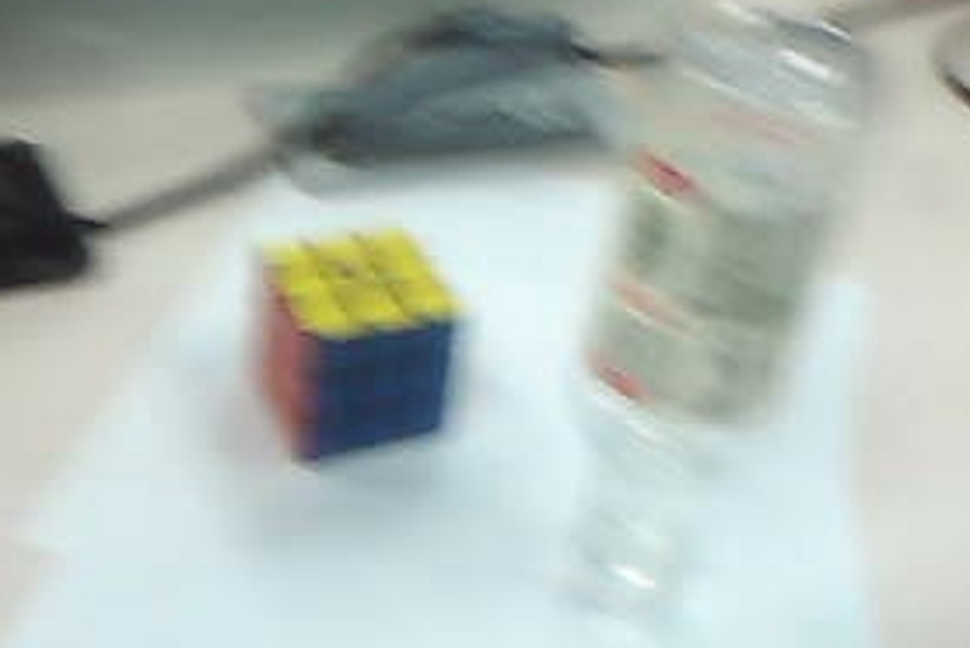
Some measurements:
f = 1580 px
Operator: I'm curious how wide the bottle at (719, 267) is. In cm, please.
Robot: around 5.4 centimeters
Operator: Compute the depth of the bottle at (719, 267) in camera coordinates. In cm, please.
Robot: around 42.1 centimeters
